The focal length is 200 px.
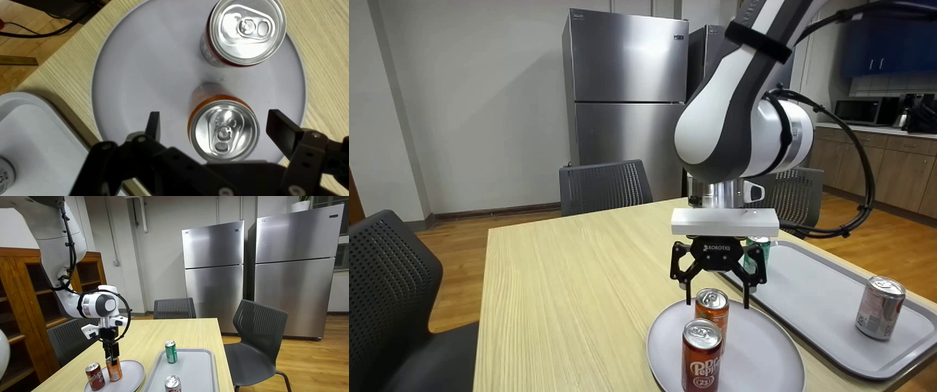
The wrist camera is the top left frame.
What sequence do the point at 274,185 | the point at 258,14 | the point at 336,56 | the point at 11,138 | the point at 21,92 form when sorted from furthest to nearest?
the point at 11,138
the point at 21,92
the point at 336,56
the point at 258,14
the point at 274,185

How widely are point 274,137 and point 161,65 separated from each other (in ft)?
0.515

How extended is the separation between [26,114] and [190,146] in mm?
234

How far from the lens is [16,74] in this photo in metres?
1.059

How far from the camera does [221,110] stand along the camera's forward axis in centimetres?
15.7

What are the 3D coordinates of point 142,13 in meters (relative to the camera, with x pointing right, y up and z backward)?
(-0.041, 0.101, -0.245)

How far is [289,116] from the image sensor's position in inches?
9.85

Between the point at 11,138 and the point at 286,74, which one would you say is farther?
the point at 11,138

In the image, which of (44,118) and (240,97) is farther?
(44,118)

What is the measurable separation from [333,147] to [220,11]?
11.0 cm

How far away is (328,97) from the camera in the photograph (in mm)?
249

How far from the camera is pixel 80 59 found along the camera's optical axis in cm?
26.6

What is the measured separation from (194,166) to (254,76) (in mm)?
197

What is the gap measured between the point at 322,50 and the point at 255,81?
0.086 m

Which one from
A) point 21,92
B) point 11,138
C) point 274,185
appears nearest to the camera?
point 274,185

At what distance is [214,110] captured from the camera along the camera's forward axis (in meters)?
0.157

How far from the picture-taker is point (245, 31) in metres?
0.143

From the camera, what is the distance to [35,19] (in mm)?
1000

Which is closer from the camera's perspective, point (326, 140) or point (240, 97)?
point (326, 140)

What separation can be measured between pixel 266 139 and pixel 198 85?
0.372 feet

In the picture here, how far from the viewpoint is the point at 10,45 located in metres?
1.036

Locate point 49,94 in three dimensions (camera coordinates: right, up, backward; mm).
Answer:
(-176, 1, -277)

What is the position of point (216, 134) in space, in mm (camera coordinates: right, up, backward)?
(31, -30, -157)
